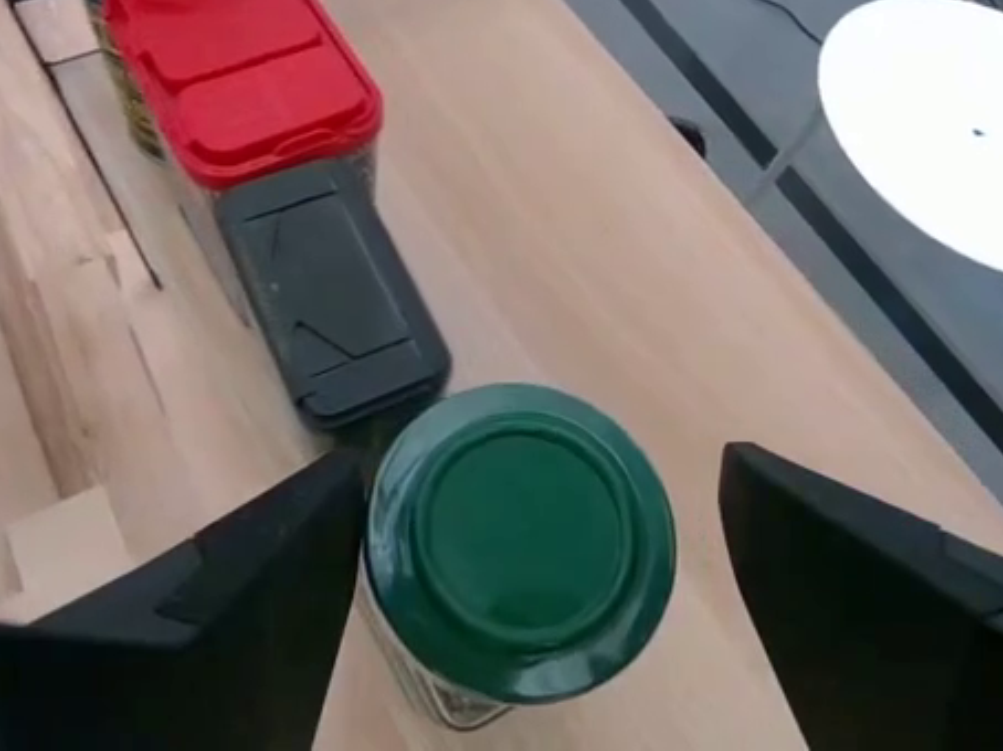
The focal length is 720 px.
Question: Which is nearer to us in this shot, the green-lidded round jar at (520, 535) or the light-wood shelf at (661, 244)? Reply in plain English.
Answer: It looks like the green-lidded round jar is nearer.

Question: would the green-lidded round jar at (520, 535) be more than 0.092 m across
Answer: No.

